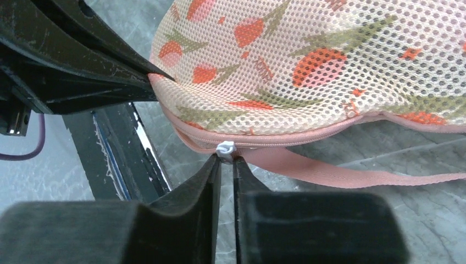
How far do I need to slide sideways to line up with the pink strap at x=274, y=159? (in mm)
Right: 33mm.
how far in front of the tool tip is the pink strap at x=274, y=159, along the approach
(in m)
0.015m.
